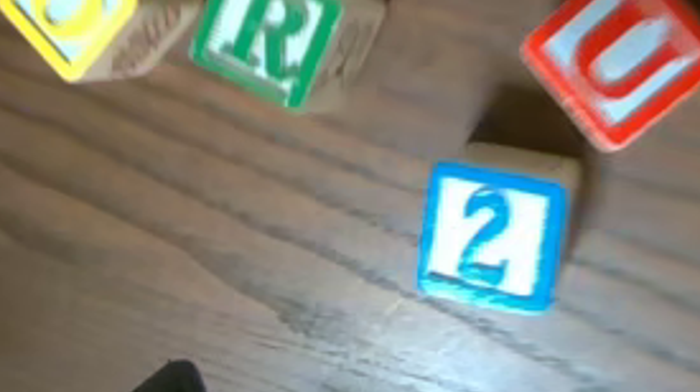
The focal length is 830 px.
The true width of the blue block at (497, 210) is 1.2 inches.
